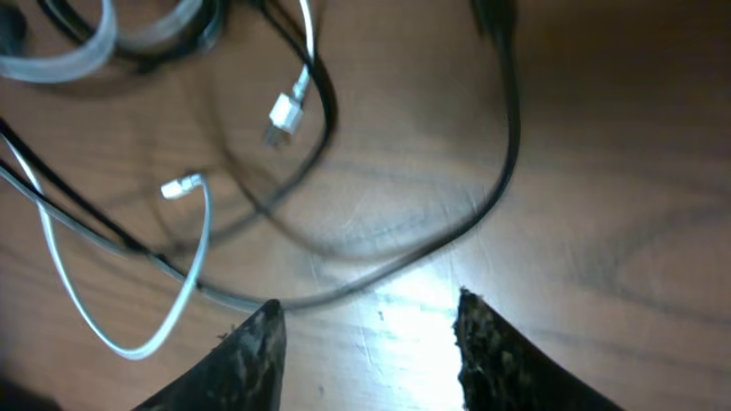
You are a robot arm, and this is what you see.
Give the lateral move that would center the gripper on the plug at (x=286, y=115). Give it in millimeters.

It comes to 41 mm to the left.

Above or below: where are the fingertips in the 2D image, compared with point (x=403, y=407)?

In the 2D image, the fingertips are above point (x=403, y=407).

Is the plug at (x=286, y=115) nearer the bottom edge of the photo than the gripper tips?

No.

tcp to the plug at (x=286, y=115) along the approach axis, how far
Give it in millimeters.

I'd say 124 mm.

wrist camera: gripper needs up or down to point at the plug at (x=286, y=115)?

Up from the camera's view.

